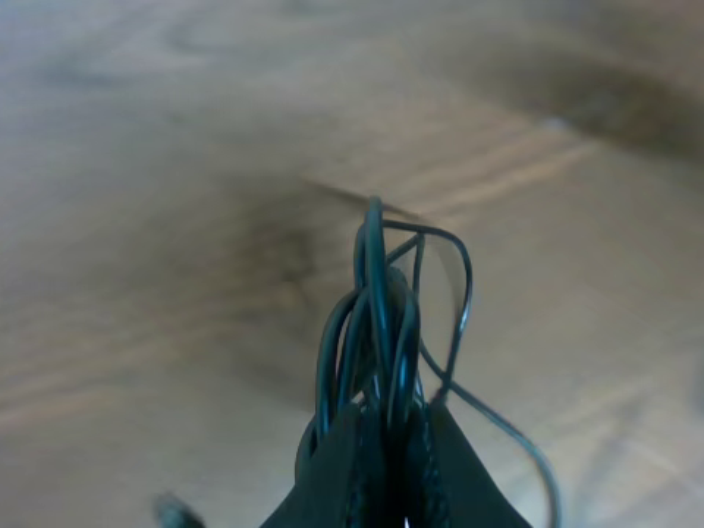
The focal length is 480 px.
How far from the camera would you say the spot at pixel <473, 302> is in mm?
346 mm
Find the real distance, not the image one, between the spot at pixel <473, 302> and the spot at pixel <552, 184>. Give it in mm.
130 mm
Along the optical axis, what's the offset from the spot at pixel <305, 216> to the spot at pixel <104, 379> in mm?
-47 mm
